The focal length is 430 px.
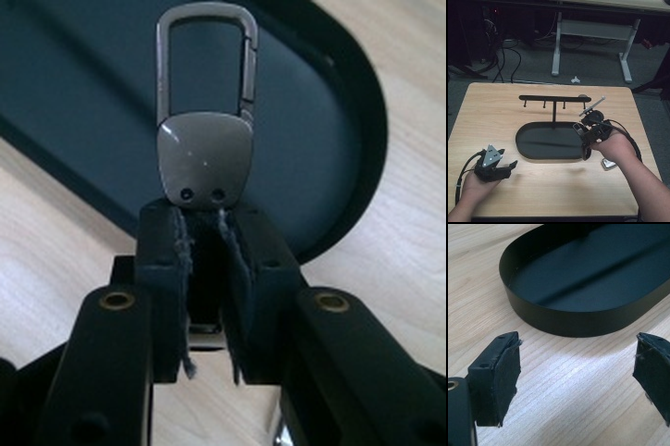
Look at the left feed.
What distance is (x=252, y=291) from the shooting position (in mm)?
81

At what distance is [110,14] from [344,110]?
0.146m

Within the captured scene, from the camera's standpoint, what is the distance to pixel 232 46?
0.249 meters

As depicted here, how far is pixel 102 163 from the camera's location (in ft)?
0.772

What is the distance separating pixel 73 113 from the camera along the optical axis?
0.770 feet

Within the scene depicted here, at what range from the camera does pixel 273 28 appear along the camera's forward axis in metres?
0.253

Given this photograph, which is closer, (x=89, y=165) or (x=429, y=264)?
(x=89, y=165)

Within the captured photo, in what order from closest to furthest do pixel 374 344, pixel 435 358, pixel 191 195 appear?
pixel 374 344, pixel 191 195, pixel 435 358

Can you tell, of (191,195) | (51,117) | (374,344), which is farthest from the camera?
(51,117)

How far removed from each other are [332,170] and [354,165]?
0.012m

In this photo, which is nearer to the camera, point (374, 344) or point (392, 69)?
point (374, 344)

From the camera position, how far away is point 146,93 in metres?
0.241

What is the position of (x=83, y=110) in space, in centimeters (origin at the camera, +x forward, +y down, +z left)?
(23.5, -6.4, 8.0)

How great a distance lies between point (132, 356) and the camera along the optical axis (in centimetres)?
5.9

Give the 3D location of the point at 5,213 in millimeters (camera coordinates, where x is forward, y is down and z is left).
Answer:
(228, -6, 124)

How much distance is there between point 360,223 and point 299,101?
0.078 m

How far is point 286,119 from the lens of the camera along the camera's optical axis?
25.0cm

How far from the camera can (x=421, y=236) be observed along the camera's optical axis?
0.260 meters

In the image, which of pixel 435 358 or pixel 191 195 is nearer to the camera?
pixel 191 195

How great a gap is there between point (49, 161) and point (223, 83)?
0.109m

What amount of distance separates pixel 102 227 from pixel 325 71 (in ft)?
0.510

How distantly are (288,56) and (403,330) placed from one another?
169 mm

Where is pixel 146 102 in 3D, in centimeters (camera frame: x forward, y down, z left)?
(24.0, -6.9, 4.4)
